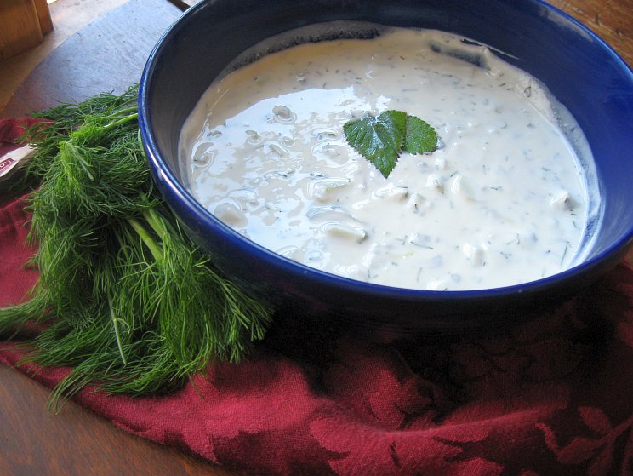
Query: So how far away from us is the mint leaf garnish seen at (390, 138) in this picture?
A) 1473 millimetres
B) 940 millimetres
C) 600 millimetres
Result: C) 600 millimetres
Query: Please give distance of the cucumber soup seen at (424, 199) from the mint leaf garnish seen at (390, 138).
A) 19 millimetres
B) 31 millimetres
C) 48 millimetres
Result: C) 48 millimetres
Query: The spot at pixel (430, 206) to the spot at pixel (367, 308), how far?
A) 49 millimetres
B) 96 millimetres
Result: B) 96 millimetres
Query: The spot at pixel (367, 308) and the cucumber soup seen at (424, 199): which is further from the camera?
A) the spot at pixel (367, 308)
B) the cucumber soup seen at (424, 199)
Result: B) the cucumber soup seen at (424, 199)
Query: Work out how far the spot at pixel (430, 206) is from the camera's viewpoint.
A) 156 millimetres
B) 298 millimetres
C) 82 millimetres
D) 567 millimetres
Result: D) 567 millimetres
Query: Estimate depth: the spot at pixel (229, 321).
A) 249 millimetres
B) 536 millimetres
Result: B) 536 millimetres
Query: Distance from the spot at pixel (229, 321) to the spot at pixel (621, 123)?
A) 154 millimetres
B) 245 millimetres
C) 97 millimetres
D) 61 millimetres
Result: B) 245 millimetres
